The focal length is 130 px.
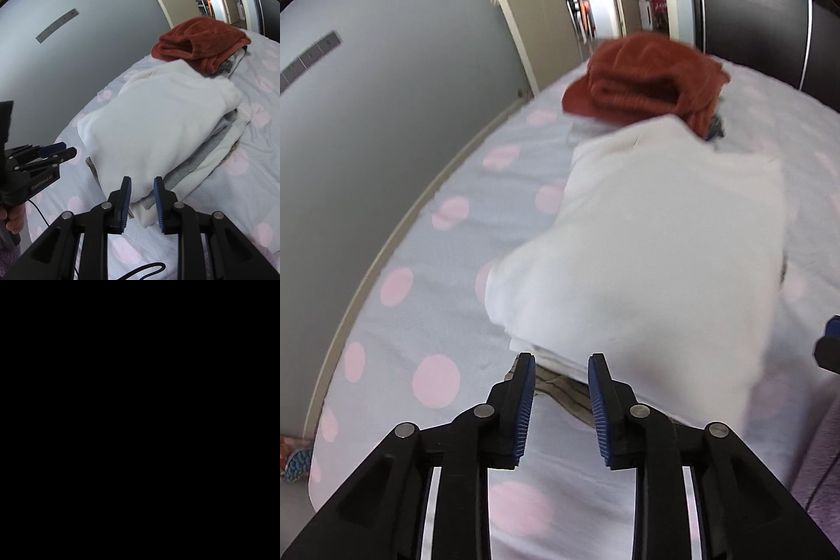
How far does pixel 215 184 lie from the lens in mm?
198

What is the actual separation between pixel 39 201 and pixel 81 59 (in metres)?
1.142

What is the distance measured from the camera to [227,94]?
0.168 metres

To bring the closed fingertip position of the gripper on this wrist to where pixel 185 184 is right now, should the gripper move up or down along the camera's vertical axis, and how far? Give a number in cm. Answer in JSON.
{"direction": "down", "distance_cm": 3.3}

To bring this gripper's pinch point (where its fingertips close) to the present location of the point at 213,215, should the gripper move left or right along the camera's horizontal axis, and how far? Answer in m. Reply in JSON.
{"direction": "right", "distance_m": 0.041}

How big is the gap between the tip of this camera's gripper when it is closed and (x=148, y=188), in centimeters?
4.9

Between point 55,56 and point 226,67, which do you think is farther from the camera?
point 55,56

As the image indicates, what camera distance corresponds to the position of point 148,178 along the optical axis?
0.552 feet

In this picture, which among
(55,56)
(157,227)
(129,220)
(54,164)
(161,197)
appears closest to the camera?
(161,197)

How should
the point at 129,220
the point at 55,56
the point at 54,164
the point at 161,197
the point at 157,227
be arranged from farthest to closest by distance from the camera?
the point at 55,56, the point at 129,220, the point at 157,227, the point at 54,164, the point at 161,197

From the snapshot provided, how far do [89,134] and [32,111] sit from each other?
1196 millimetres

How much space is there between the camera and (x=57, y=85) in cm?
96.5

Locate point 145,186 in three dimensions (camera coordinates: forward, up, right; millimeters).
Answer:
(168, -62, 8)

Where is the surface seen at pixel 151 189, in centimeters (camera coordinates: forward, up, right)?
(17.3, -6.7, 1.5)

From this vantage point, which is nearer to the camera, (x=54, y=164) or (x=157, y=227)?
(x=54, y=164)

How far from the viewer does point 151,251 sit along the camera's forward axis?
18.3 centimetres

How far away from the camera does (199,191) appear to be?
0.205 metres

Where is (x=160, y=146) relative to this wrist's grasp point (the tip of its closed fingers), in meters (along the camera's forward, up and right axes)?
(0.044, 0.033, 0.024)

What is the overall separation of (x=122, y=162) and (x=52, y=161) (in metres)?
0.094

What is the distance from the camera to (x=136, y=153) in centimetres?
17.6

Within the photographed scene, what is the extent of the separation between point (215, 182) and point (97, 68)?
130.5 cm

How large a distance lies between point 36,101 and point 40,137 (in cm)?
40.7

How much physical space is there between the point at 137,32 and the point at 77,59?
0.671 metres

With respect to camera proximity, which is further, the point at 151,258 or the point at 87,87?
the point at 87,87

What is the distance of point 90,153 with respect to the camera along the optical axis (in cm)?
22.5

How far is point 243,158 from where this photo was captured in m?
0.193

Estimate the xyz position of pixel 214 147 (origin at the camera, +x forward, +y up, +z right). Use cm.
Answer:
(20.5, -1.3, 12.9)
